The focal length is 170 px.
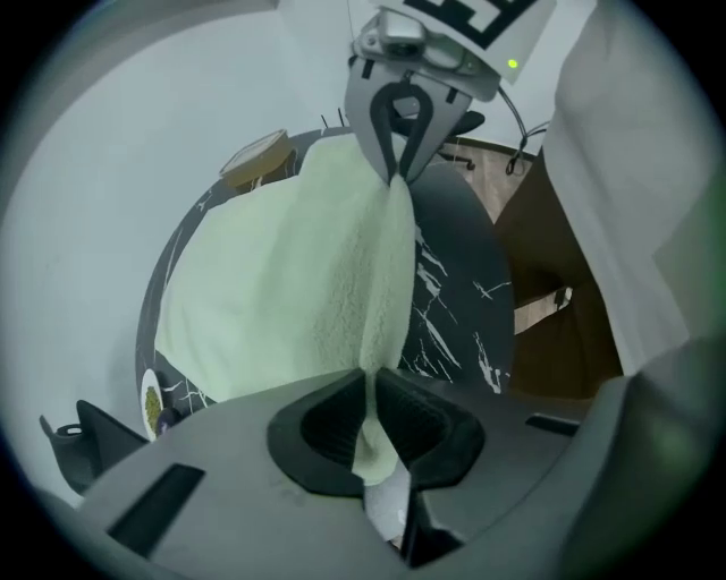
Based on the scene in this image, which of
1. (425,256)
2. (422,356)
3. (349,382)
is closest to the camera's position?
(349,382)

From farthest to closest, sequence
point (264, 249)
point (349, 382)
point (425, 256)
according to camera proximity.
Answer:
point (264, 249) > point (425, 256) > point (349, 382)

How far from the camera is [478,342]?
0.105 metres

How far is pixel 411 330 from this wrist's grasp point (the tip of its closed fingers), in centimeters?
3.5

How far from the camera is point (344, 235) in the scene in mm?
149

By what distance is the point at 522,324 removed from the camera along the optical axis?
0.666m

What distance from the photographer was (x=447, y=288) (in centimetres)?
12.4

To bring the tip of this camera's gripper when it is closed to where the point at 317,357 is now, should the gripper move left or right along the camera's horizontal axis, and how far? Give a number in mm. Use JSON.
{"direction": "left", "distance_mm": 45}

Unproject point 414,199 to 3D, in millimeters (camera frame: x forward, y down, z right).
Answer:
(162, -92, 51)

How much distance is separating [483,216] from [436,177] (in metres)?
0.074

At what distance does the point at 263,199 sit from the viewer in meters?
0.195

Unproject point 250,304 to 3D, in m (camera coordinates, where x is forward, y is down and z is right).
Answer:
(0.150, 0.016, -0.114)

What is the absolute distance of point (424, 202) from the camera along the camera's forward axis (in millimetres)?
158

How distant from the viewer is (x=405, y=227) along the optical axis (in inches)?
5.59

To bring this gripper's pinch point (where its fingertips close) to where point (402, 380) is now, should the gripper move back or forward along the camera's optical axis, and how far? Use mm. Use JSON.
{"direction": "back", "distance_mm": 19}

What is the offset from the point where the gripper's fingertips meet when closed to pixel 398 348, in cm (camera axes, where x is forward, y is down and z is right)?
(1.1, -0.9, 1.6)

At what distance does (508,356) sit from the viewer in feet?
0.315

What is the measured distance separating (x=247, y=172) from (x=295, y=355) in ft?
1.183

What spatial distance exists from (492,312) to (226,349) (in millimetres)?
244

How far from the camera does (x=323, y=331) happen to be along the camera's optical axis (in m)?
0.129

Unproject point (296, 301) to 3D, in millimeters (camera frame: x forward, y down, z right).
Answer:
(140, 12, -59)

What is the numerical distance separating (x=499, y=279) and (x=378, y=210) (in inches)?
4.75

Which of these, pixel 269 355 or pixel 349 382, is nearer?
pixel 349 382

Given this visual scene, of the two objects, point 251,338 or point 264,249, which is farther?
point 264,249

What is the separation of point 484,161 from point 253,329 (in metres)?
1.740

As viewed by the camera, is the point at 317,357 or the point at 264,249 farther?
the point at 264,249

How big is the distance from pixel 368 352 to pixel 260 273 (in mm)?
131
